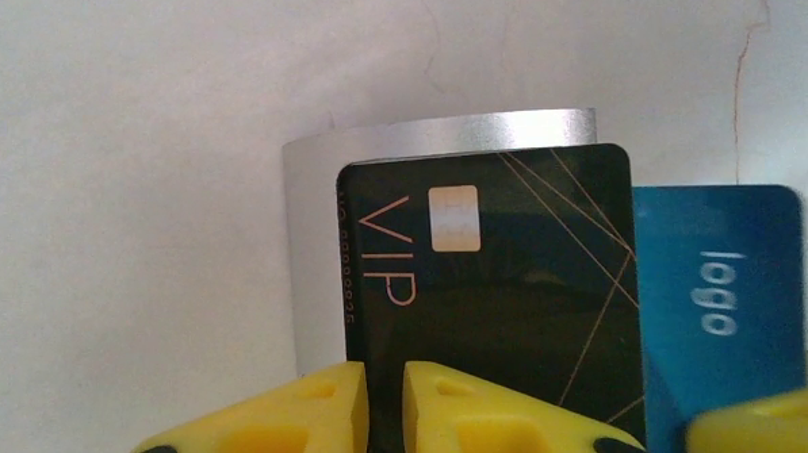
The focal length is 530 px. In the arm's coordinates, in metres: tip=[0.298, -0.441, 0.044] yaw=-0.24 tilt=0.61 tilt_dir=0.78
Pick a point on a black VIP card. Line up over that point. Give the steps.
Black VIP card: pixel (510, 273)
Spot straight below the gripper: (384, 387)
Error right in the image ≈ 0.015 m
Error up in the image ≈ 0.021 m
Image right, in the arm's axes = (cos(yaw), sin(yaw)) = (cos(-0.24), sin(-0.24)) = (0.971, -0.238)
Image up, in the arm's axes = (-sin(yaw), cos(yaw)) = (0.238, 0.971)
Move = error right × image right + error up × image up = 0.015 × (0.971, -0.238) + 0.021 × (0.238, 0.971) = (0.020, 0.017) m
Goal = tip + move = (0.298, -0.441) + (0.020, 0.017) = (0.318, -0.424) m
Length of the move = √(0.020² + 0.017²) = 0.026 m
Lined up before the move (within 0.02 m)? 0.026 ≥ 0.02, so no
